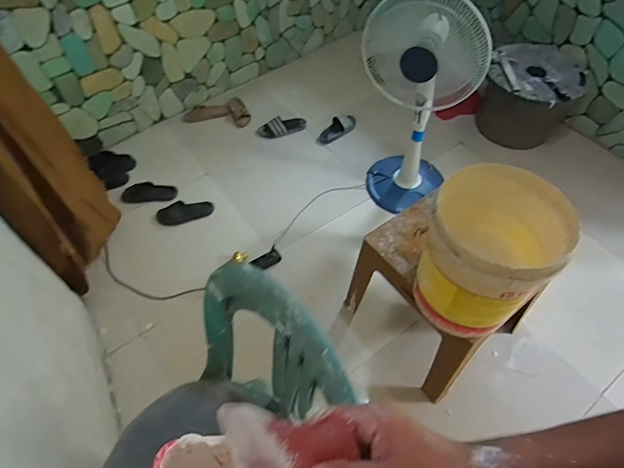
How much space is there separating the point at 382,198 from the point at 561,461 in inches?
71.01

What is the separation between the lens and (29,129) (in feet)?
4.580

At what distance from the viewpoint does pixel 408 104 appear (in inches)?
63.99

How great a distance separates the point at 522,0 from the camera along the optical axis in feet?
6.633

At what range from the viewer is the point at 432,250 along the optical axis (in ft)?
3.141

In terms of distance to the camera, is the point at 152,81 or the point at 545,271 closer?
the point at 545,271

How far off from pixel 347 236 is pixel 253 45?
129.0 cm

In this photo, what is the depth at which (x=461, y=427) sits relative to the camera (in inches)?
58.01

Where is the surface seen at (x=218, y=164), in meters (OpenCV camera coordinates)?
(-0.485, -0.363, 2.173)

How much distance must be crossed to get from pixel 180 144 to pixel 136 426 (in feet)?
5.433

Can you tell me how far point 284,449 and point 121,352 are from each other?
150.1 centimetres

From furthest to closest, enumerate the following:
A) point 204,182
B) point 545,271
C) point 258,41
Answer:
point 258,41 > point 204,182 > point 545,271

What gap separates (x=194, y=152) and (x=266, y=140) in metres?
0.388

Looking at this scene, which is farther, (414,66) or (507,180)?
(414,66)

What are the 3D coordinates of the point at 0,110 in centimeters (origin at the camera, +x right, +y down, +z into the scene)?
(-92.7, -36.7, 126.6)

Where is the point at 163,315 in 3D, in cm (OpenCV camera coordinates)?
(-60.1, 33.0, 170.5)

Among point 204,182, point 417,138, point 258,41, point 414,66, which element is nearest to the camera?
point 414,66

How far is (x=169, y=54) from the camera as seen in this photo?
2.116m

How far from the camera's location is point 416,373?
5.219ft

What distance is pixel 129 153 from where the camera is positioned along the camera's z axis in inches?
85.85

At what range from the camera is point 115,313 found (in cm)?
169.9

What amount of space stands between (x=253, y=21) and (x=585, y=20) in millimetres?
1661

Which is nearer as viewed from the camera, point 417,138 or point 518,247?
point 518,247
